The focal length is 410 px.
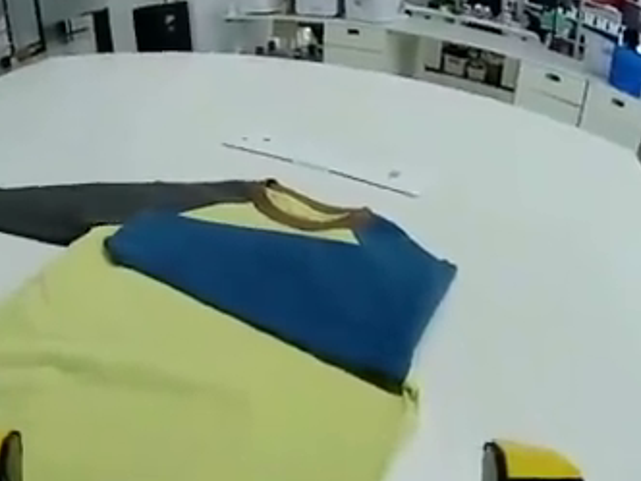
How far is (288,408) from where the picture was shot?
0.786ft

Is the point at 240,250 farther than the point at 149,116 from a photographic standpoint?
No

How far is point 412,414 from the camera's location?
250 millimetres

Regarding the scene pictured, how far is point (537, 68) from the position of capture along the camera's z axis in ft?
6.040

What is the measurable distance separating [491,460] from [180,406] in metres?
0.203

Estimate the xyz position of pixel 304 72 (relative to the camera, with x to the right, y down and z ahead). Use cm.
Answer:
(-2.8, -40.6, 93.3)

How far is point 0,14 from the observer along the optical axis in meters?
4.031

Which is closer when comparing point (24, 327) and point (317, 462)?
point (317, 462)

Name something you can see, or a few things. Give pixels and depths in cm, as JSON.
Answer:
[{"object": "whole garment", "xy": [186, 375], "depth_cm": 25.5}, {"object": "brown collar", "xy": [292, 211], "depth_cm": 42.9}]

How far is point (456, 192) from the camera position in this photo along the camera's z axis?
0.500 meters

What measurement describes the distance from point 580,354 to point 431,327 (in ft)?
0.476

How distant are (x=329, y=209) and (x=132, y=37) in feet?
11.001

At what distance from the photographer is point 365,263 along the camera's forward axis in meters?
0.366

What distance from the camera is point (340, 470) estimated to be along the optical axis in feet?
0.684

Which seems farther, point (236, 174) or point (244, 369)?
point (236, 174)

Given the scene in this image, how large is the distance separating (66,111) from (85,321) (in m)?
0.711

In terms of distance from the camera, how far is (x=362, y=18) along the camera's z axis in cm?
217.6

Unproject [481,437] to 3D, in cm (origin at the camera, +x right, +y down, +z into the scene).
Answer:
(11.4, 12.9, 23.8)
